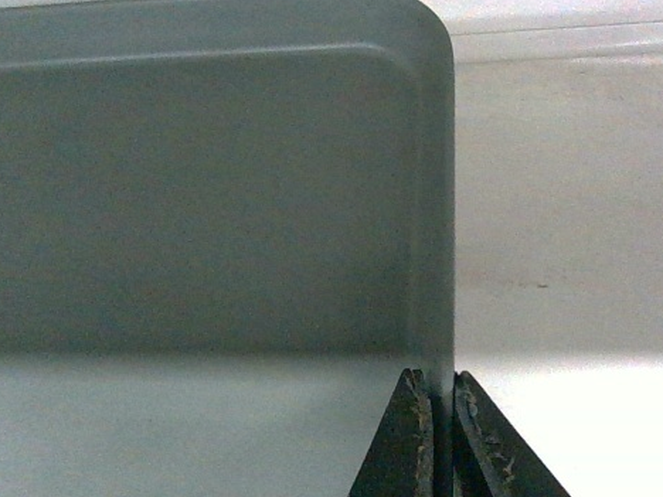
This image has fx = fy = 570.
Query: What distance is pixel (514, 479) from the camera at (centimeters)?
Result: About 7.1 cm from the camera.
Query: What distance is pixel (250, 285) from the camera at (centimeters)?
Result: About 13.0 cm from the camera.
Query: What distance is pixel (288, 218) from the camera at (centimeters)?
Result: About 14.0 cm from the camera.
